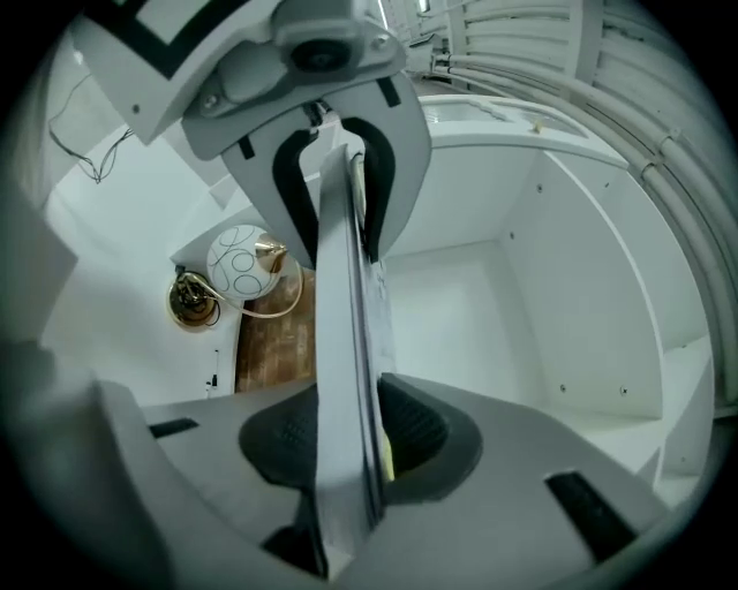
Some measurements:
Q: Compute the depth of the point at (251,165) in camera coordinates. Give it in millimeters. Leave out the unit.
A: 64
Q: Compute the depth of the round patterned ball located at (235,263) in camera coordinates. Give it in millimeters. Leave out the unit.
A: 223
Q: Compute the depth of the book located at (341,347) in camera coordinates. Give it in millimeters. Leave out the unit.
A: 90
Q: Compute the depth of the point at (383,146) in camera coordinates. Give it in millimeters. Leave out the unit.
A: 68
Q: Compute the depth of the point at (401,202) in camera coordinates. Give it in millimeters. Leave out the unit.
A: 87
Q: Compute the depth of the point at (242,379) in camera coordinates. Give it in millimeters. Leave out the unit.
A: 425
